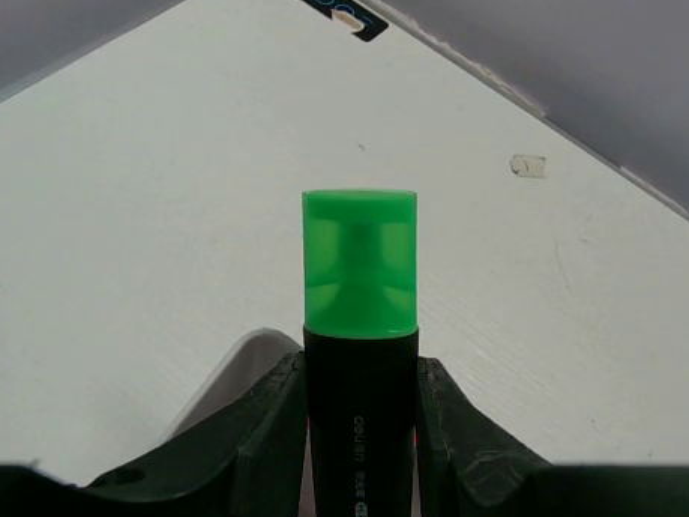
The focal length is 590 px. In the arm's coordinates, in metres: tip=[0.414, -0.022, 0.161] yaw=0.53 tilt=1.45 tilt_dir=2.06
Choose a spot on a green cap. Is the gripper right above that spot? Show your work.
Green cap: pixel (361, 265)
Where the gripper would land: (362, 369)
Offset right in the picture ~ -0.010 m
Offset up in the picture ~ 0.007 m
Picture right, in the arm's axes = (cos(yaw), sin(yaw)) = (cos(0.53), sin(0.53)) = (0.863, 0.506)
Picture up, in the arm's axes = (-sin(yaw), cos(yaw)) = (-0.506, 0.863)
Move = offset right * picture right + offset up * picture up = -0.010 * (0.863, 0.506) + 0.007 * (-0.506, 0.863) = (-0.012, 0.001) m
Target = tip + move = (0.414, -0.022) + (-0.012, 0.001) = (0.402, -0.021) m
Distance to move = sqrt((-0.012)**2 + 0.001**2) = 0.012 m
Lined up (within 0.02 m)? 0.012 < 0.02, so yes
